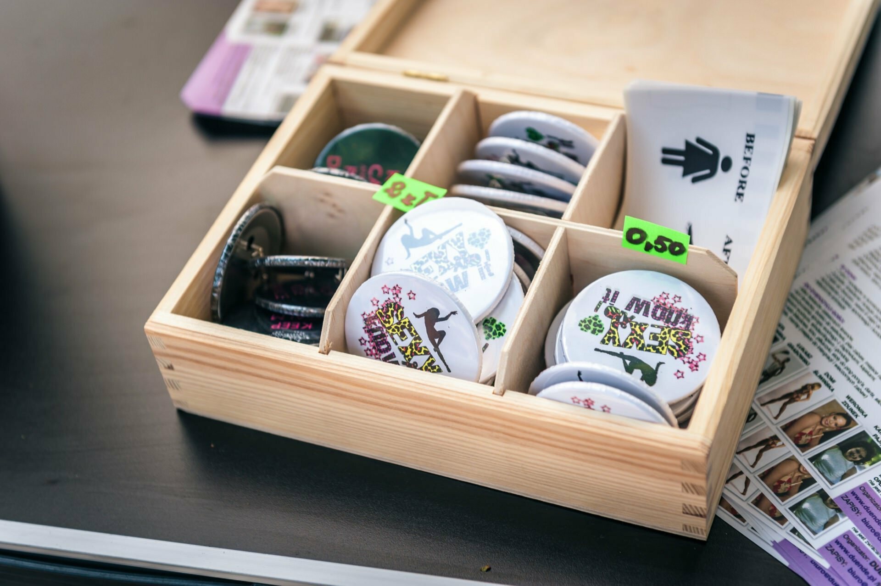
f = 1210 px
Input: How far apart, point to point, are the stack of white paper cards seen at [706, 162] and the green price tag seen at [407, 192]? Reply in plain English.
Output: A string stretched from the stack of white paper cards seen at [706, 162] to the green price tag seen at [407, 192] would measure 0.137 m.
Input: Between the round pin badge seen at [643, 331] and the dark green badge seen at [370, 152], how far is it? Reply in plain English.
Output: The estimated distance from the round pin badge seen at [643, 331] to the dark green badge seen at [370, 152] is 0.176 m.
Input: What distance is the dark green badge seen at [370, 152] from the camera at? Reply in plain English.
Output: The camera sees the dark green badge seen at [370, 152] at a depth of 0.599 m.
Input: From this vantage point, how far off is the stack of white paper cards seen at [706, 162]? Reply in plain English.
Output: The picture puts the stack of white paper cards seen at [706, 162] at a depth of 0.551 m.
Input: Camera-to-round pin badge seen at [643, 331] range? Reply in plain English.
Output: In this image, the depth of the round pin badge seen at [643, 331] is roughly 0.500 m.
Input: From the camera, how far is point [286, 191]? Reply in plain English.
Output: In this image, the depth of point [286, 191] is roughly 0.560 m.
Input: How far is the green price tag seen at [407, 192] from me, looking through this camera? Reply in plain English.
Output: The green price tag seen at [407, 192] has a depth from the camera of 0.540 m.
